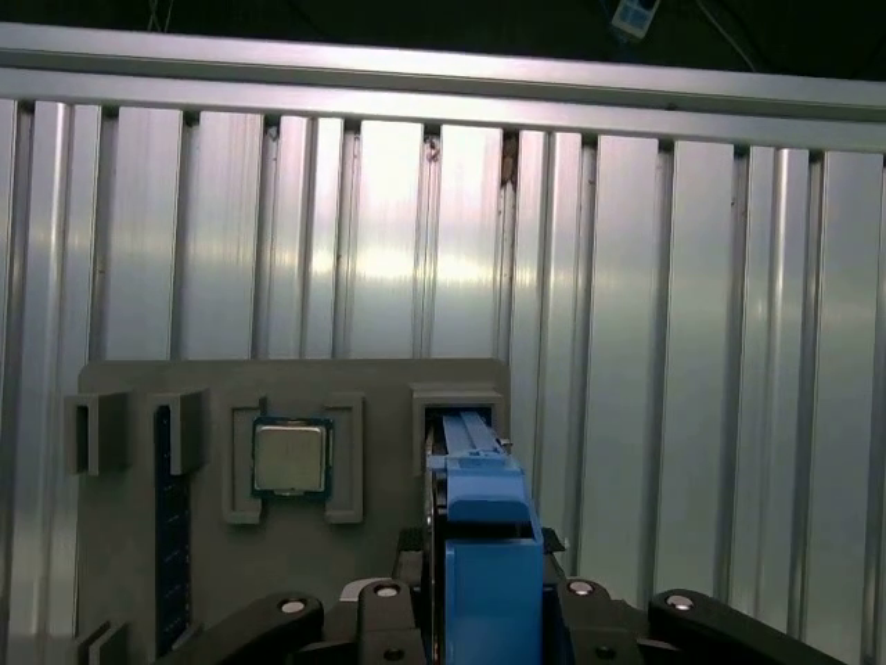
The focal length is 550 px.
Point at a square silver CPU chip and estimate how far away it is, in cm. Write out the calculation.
Pixel: (291, 449)
Edge pixels: (253, 455), (328, 459)
Apparent size = sqrt((328 - 253)**2 + (459 - 455)**2) = 75 px
Actual size ~ 3.4 cm
Depth = focal length * actual size / apparent size = 550 * 3.4 / 75 = 24.9 cm
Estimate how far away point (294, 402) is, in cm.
25.9
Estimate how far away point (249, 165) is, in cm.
27.3
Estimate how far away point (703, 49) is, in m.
1.135
